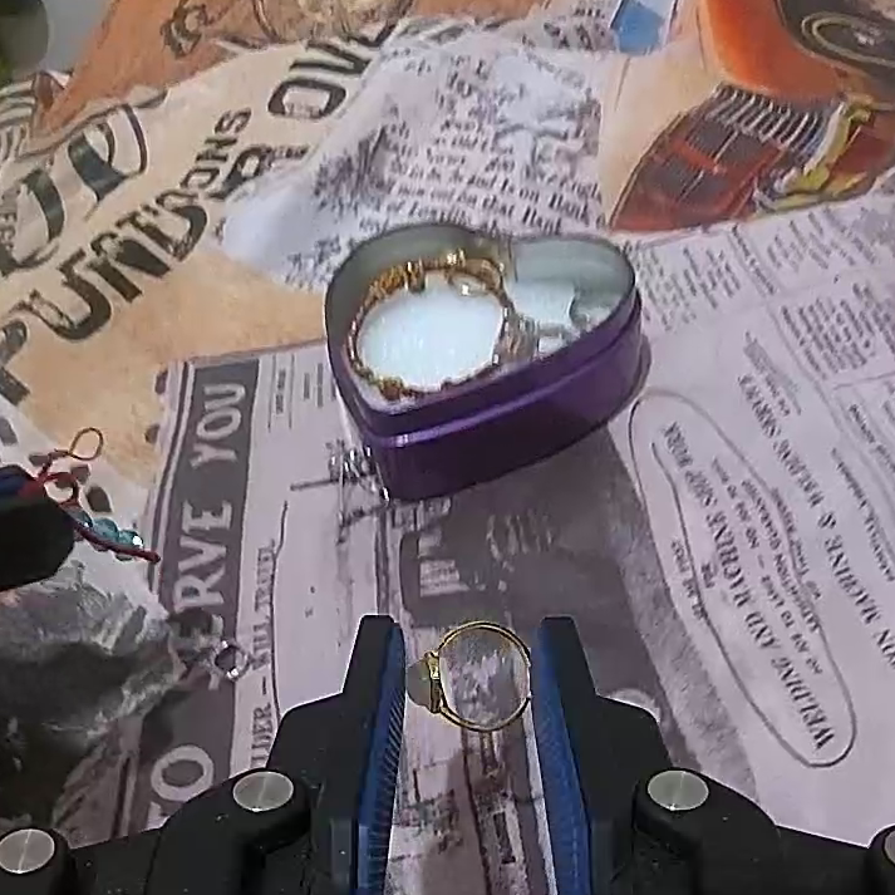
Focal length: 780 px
- What would you say the width of the open purple heart-shaped tin at (x=519, y=428) is? Reply in plain English.
- Width-wise, the open purple heart-shaped tin at (x=519, y=428) comes in at 3.6 inches.
- Estimate the camera's range to the newspaper-print blanket at (x=857, y=503). Reply in plain English.
- Judging by eye, the newspaper-print blanket at (x=857, y=503) is 7.5 inches from the camera.
